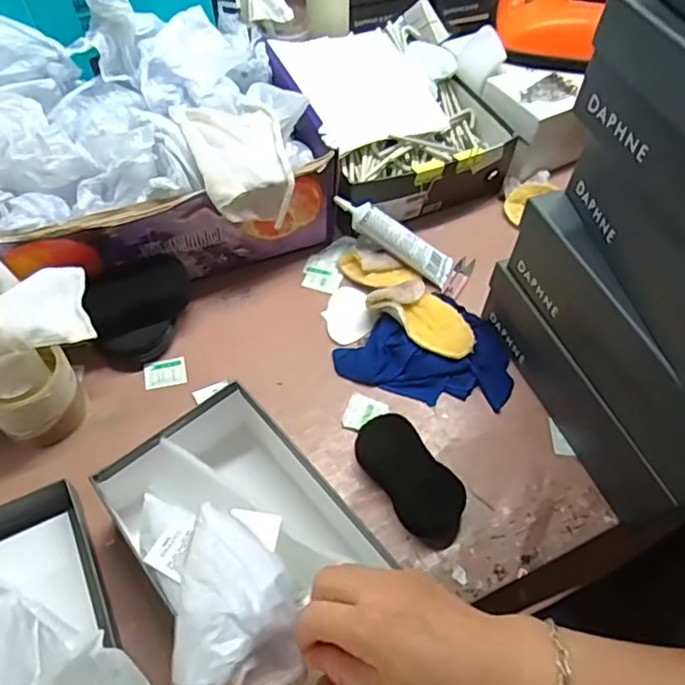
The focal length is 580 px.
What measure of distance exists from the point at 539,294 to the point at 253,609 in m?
0.412

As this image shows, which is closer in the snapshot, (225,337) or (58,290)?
(58,290)

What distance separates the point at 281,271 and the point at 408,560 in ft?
1.266

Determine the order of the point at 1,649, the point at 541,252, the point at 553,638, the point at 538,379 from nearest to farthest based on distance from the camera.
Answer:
1. the point at 553,638
2. the point at 1,649
3. the point at 541,252
4. the point at 538,379

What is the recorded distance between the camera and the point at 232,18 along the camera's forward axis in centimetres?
77.7

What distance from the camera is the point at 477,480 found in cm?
59.3

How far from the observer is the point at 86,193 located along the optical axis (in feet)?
1.979

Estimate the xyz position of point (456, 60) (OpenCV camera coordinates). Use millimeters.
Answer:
(162, -400, 824)

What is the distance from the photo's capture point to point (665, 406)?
0.466 m

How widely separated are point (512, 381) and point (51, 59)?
667mm

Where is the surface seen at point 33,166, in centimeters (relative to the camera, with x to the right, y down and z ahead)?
(-31.1, -17.7, 58.3)

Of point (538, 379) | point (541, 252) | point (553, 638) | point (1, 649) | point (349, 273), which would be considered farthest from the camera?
point (349, 273)

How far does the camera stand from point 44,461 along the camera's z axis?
23.51 inches

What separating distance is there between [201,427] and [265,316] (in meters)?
0.164

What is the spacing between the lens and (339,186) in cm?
70.7

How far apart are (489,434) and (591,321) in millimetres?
170

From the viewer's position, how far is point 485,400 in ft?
2.126

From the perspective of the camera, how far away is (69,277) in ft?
1.975

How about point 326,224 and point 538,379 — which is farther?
point 326,224

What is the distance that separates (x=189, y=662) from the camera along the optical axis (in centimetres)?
33.1

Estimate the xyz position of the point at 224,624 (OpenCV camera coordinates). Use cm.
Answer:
(-6.8, 16.3, 33.5)

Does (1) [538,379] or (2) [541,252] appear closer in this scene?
(2) [541,252]

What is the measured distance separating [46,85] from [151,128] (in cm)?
16.7
